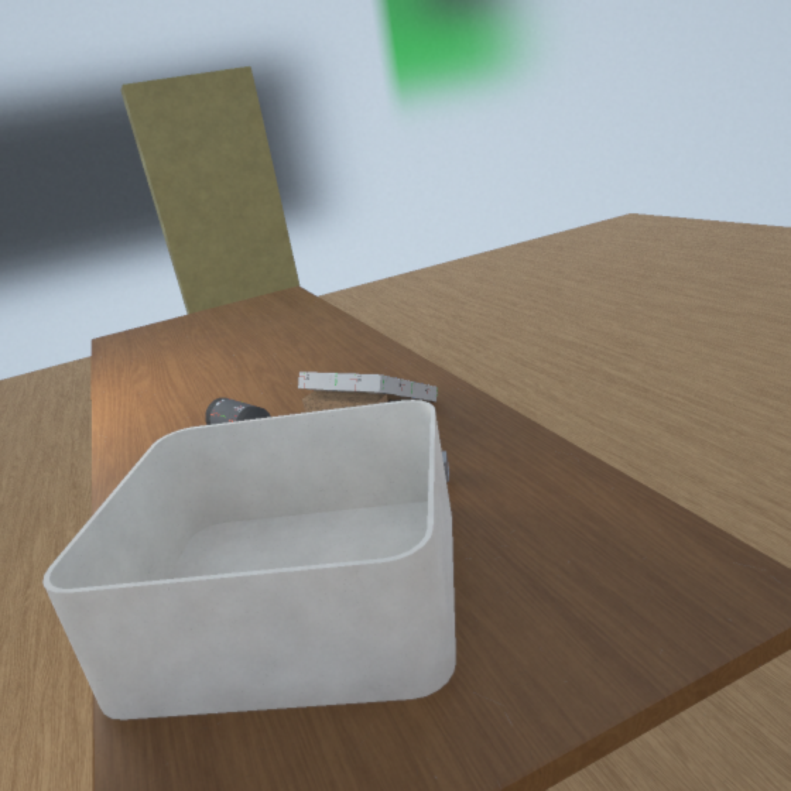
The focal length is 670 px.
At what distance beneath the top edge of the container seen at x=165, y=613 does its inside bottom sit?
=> 137 millimeters
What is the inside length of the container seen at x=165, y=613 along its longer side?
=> 324 millimeters
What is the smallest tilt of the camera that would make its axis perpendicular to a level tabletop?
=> 67°
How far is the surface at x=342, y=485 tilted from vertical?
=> 0°
